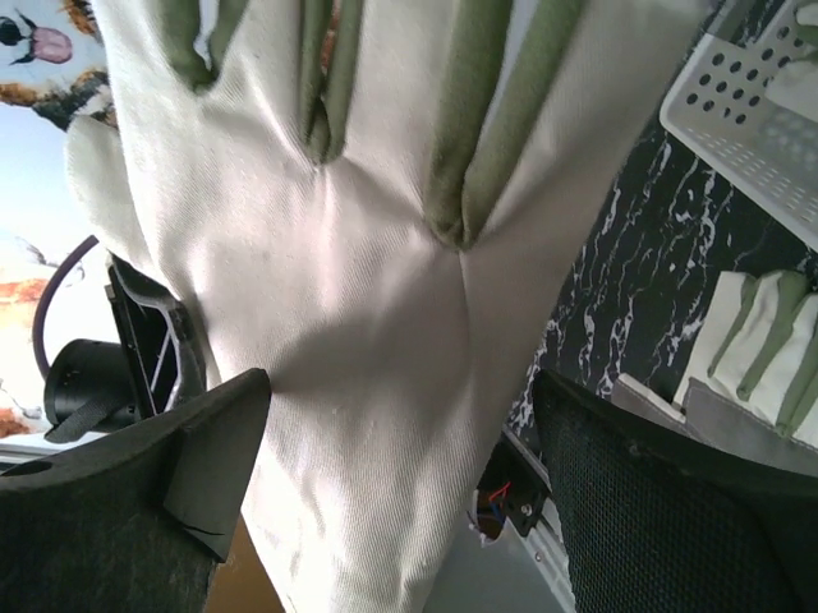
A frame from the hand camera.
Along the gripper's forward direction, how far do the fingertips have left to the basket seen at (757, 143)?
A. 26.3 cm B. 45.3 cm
A. 26.3 cm

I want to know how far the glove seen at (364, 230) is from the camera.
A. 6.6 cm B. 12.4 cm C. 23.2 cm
B. 12.4 cm

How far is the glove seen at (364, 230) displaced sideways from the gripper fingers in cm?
Left: 0.9 cm.

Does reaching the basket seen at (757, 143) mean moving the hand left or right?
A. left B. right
B. right

